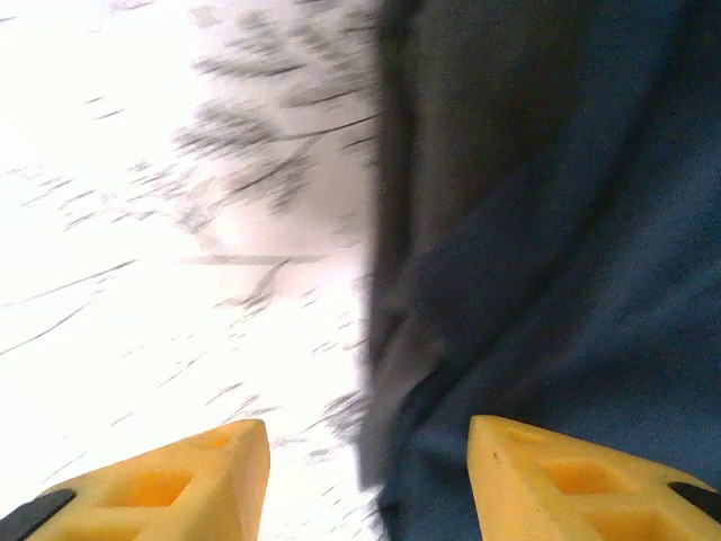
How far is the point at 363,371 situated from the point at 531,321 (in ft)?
0.19

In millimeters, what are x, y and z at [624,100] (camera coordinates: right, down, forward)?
(53, -35, 89)

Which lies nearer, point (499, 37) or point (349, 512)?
point (499, 37)

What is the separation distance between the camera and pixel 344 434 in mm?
137

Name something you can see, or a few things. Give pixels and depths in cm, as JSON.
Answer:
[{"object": "dark cloth", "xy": [563, 225], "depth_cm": 9.4}]

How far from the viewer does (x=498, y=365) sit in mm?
97

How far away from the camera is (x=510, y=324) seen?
0.10 m

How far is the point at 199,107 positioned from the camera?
0.11m

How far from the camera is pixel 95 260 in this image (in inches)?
4.27

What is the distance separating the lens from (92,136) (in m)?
0.10

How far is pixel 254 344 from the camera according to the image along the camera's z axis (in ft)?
0.41

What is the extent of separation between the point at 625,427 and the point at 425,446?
4.3cm

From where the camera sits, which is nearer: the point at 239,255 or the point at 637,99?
the point at 637,99

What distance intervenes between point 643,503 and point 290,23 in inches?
4.91

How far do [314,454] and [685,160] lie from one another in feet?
0.40

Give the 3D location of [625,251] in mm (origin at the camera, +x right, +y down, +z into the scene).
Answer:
(54, -4, 89)

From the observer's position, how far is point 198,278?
0.12 m

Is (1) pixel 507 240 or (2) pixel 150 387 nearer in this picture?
(1) pixel 507 240
